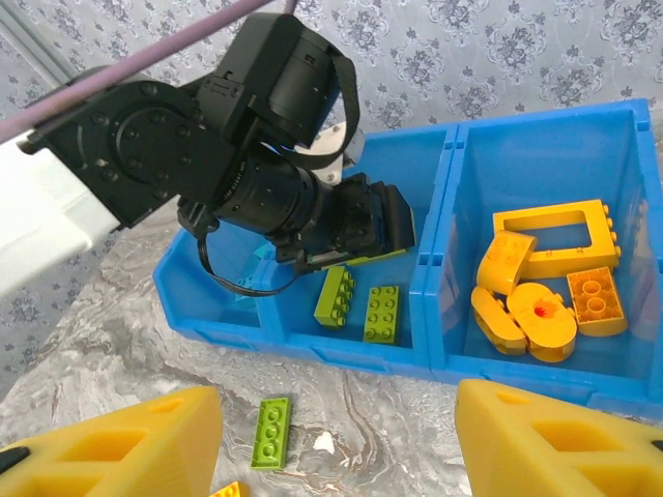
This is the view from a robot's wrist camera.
Query: If a robot sorting these two by position mixed up its rule and ordered them right-to-left instead of left-to-right, which comes first, the long lime green brick at x=270, y=444 or the small square lime green brick at x=380, y=323?
Result: the small square lime green brick
Query: If you index the photo as a matrix with rows counted from the top, does the long lime green brick at x=270, y=444 sit in a later row than the small square lime green brick at x=380, y=323?
Result: yes
Query: If columns are counted from the image's right edge, is the long lime green brick at x=270, y=444's column number minus the small square lime green brick at x=380, y=323's positive or negative?
Result: positive
